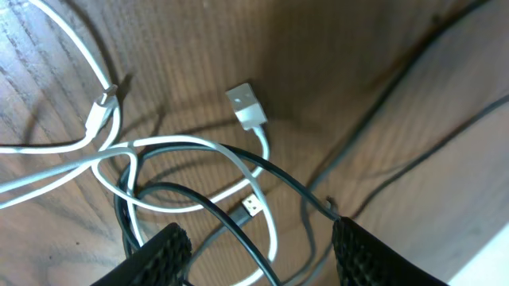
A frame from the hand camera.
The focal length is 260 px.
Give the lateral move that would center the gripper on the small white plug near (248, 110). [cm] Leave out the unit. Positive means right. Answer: -0.4
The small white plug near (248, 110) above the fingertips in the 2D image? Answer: yes
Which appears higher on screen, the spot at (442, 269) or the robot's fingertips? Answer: the robot's fingertips
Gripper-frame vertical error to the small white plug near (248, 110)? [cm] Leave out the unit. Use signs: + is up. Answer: 2.7
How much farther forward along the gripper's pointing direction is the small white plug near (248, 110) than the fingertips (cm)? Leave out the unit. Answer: 6.3
